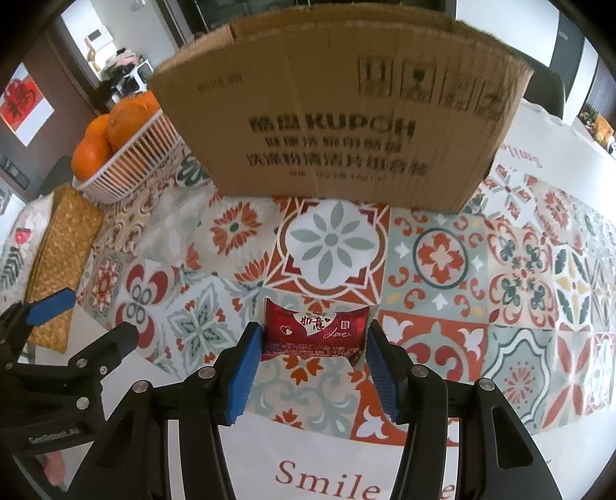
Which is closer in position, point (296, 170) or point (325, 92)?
point (325, 92)

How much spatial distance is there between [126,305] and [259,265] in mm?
170

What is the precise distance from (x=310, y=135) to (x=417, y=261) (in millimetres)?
122

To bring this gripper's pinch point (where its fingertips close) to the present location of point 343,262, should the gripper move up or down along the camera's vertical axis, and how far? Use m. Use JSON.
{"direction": "up", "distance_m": 0.038}

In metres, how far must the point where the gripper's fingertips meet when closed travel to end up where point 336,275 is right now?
0.061

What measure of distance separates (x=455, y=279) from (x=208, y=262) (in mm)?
212

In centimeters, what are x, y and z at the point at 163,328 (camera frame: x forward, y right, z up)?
(18.7, -14.0, -6.0)

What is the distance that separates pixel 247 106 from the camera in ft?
0.391

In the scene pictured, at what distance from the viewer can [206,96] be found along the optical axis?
0.362ft

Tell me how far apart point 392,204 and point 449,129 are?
91 millimetres

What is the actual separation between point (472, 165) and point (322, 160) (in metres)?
0.107

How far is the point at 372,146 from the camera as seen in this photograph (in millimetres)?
135

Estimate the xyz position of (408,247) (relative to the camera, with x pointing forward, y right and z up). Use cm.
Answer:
(17.9, 7.8, 1.4)

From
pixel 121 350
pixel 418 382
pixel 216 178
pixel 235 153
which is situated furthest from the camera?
pixel 216 178

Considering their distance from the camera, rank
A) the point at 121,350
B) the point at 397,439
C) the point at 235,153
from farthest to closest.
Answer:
the point at 235,153 → the point at 397,439 → the point at 121,350

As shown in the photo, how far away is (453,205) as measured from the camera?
0.550ft

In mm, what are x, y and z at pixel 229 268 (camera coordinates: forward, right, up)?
(197, -71, -3)

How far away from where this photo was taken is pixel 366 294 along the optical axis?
6.74 inches

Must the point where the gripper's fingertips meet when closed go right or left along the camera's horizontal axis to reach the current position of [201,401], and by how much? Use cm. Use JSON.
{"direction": "left", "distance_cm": 3.4}

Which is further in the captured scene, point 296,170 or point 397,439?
point 296,170

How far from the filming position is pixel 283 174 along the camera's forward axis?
181 millimetres

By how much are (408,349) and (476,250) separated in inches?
4.06

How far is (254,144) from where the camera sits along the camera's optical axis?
0.151 meters

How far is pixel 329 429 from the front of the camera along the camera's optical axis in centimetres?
13.8

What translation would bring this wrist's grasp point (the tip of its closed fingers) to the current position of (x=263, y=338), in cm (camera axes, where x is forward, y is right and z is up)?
(-2.0, -2.4, 0.1)

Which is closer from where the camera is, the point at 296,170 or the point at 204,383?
the point at 204,383

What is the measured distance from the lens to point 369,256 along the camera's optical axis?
0.182 meters
